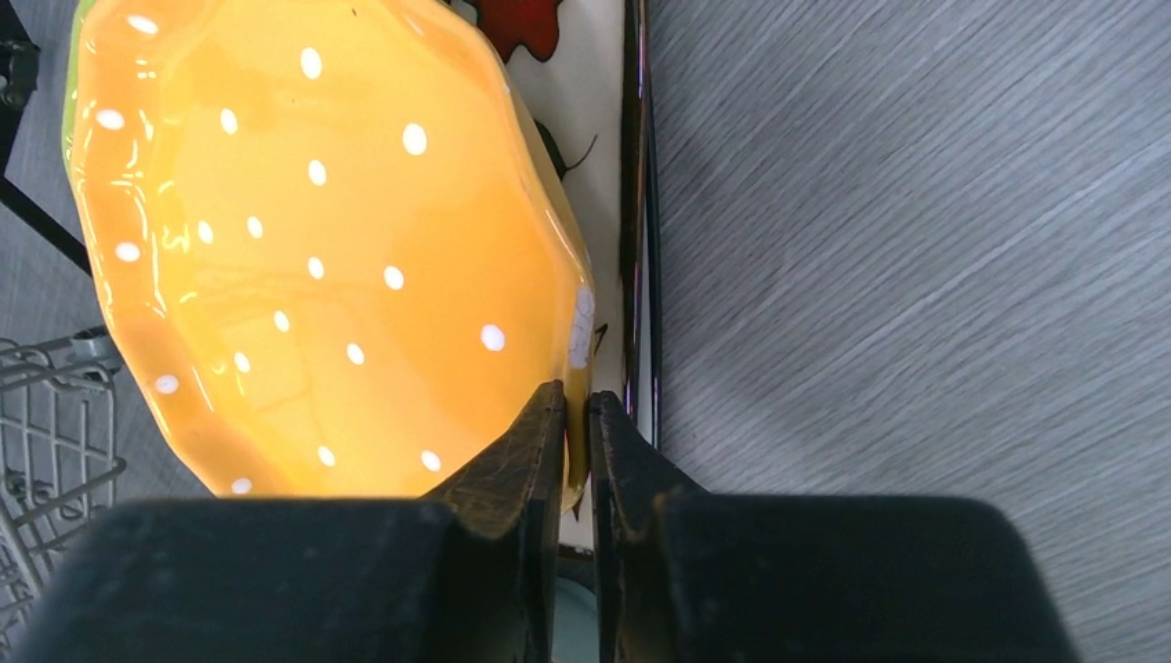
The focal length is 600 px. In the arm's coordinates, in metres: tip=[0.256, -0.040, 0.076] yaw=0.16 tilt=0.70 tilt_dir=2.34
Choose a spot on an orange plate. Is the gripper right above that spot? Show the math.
Orange plate: at (339, 258)
Spot straight below the gripper: (625, 359)
Error right in the image ≈ -0.073 m
Error up in the image ≈ 0.030 m
Image right, in the arm's axes = (cos(yaw), sin(yaw)) = (cos(0.16), sin(0.16)) = (0.987, 0.159)
Image up, in the arm's axes = (-sin(yaw), cos(yaw)) = (-0.159, 0.987)
Move = error right × image right + error up × image up = -0.073 × (0.987, 0.159) + 0.030 × (-0.159, 0.987) = (-0.077, 0.018) m
Goal = tip + move = (0.256, -0.040) + (-0.077, 0.018) = (0.179, -0.022) m
Distance to move = √((-0.077)² + 0.018²) = 0.079 m
Lined up (within 0.02 m)? 0.079 ≥ 0.02, so no
